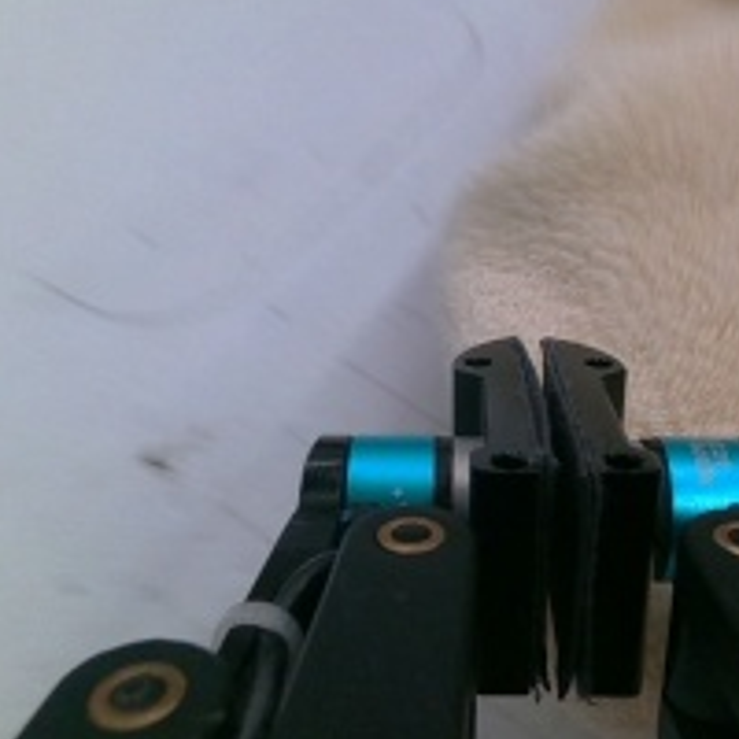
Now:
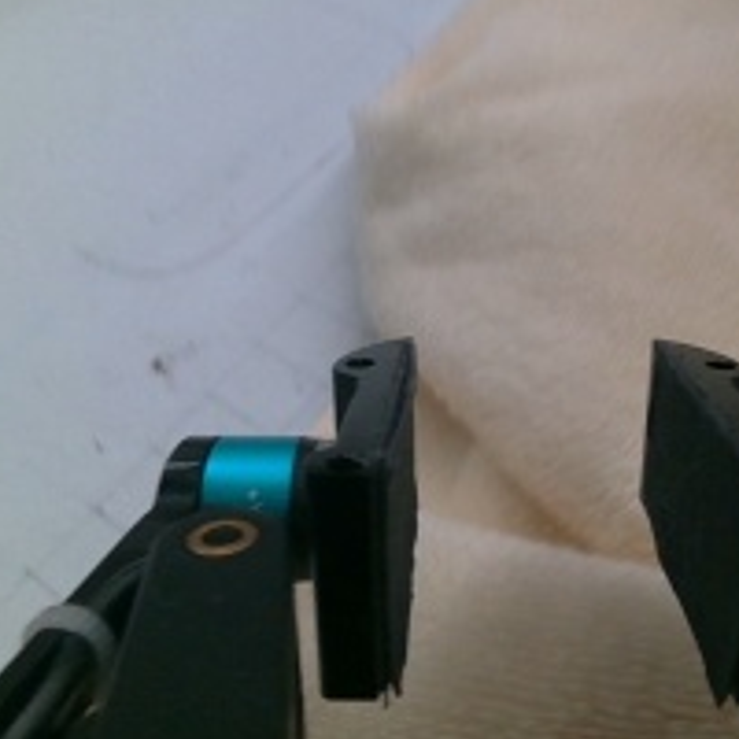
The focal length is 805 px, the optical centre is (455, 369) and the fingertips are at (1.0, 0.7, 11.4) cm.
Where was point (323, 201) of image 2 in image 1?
[369, 231]
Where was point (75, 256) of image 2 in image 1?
[34, 287]
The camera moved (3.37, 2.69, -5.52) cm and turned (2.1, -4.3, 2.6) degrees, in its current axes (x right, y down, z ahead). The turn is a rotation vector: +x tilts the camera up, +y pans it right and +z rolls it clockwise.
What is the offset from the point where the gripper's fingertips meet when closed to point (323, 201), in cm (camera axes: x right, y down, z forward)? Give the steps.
In image 1: (369, 231)
Lens distortion: small
Corrected for the turn = (369, 231) rotated by (-2.1, 4.3, -2.6) degrees = (425, 264)
Parallax in x = 425 - 323 = 102 px
Pixels from centre = 425 - 455 = -30 px
Depth = (focal length × move right - pixels from centre × move ahead) / parallax = (805 × 3.37 - (-30) × (-5.52)) / 102 = (2712.85 - 165.6) / 102 = 2547.25 / 102 = 25.0 cm
Right of the camera = (x - centre x) × depth / focal length = (323 - 455) × 25.0 / 805 = -4.1 cm
Down from the camera = (y - centre y) × depth / focal length = (201 - 369) × 25.0 / 805 = -5.2 cm
From the fingertips = (right, down, depth) - fingertips = (-4.1, -5.2, 25.0) - (1.0, 0.7, 11.4) = (-5.1, -5.9, 13.6) cm
If I closed now, would that point be between the fingertips? no
